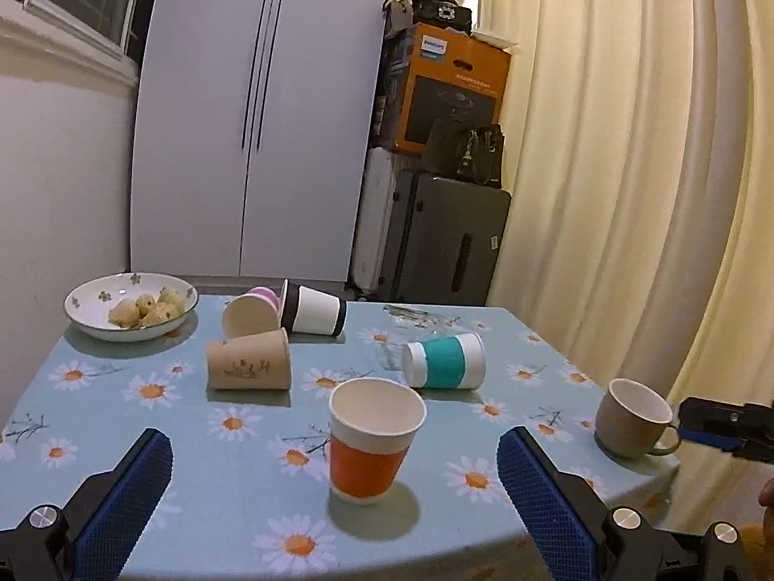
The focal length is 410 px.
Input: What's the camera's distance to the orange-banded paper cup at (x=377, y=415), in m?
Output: about 0.314 meters
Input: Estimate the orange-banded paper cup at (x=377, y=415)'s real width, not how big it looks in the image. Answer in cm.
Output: about 6.0 centimeters
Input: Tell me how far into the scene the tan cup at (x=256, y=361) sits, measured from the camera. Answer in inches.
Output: about 16.3 inches
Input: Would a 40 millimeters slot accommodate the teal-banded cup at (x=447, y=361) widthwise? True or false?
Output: false
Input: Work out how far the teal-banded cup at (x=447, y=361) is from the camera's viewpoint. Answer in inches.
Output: about 18.5 inches
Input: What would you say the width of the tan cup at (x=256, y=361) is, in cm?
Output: about 5.7 centimeters
